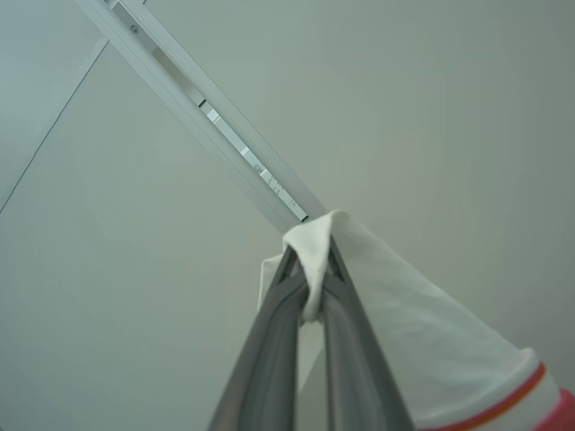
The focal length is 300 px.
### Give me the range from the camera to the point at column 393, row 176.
0.435 m

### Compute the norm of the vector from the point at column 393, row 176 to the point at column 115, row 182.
0.463 m

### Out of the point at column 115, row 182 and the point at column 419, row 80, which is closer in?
The point at column 419, row 80

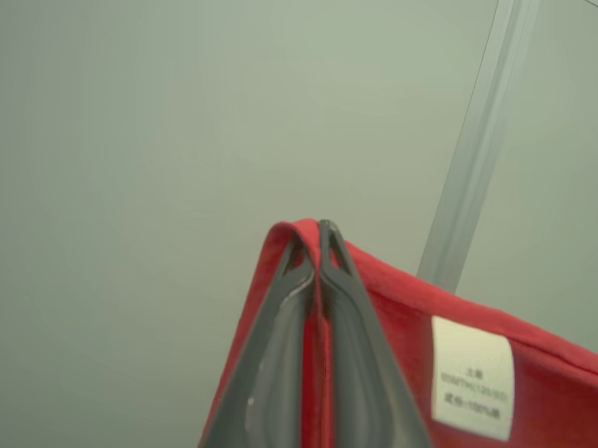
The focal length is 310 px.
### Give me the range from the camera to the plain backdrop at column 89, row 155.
0.367 m

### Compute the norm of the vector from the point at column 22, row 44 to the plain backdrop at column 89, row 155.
0.147 m

